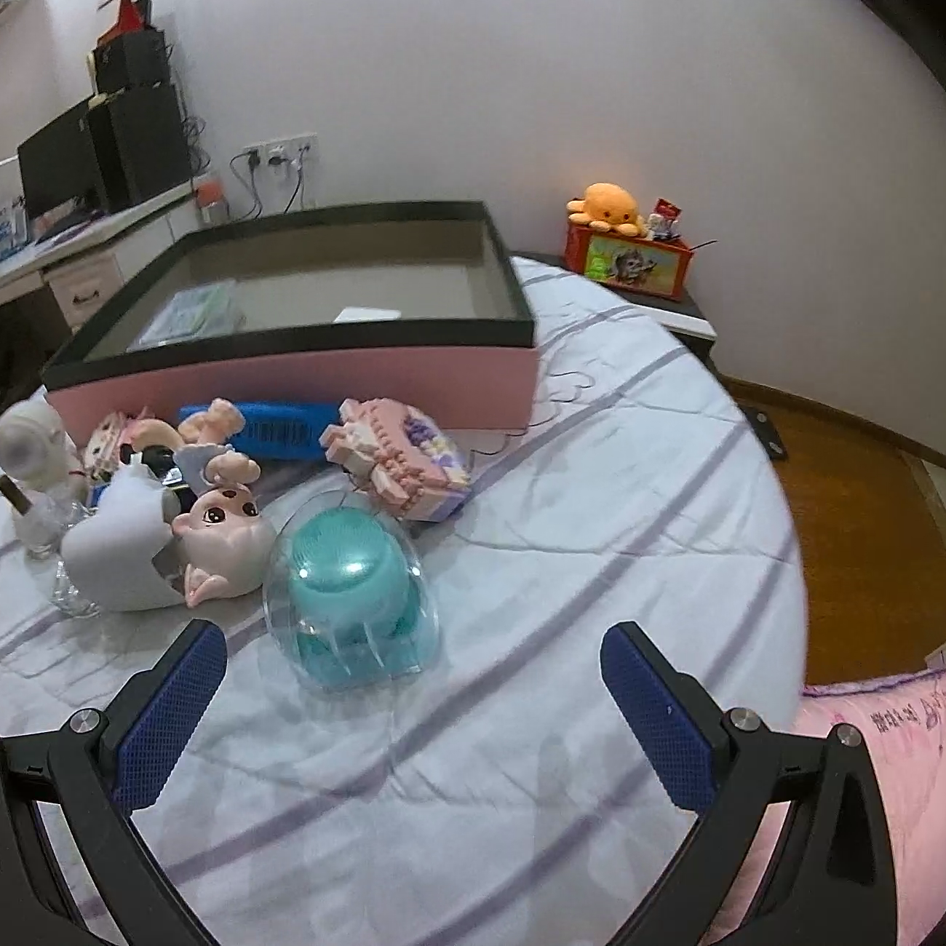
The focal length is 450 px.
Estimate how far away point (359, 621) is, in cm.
13.7
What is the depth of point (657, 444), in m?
0.204
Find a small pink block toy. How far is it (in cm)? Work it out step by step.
Pixel: (388, 444)
Endpoints: (340, 409), (460, 505)
Size in the image = √((460 − 340)² + (505 − 409)²) = 154 px
True size ≈ 5.9 cm
Depth = focal length × true size ÷ size in the image = 450 × 5.9 ÷ 154 = 17.2 cm
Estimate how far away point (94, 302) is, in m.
0.897
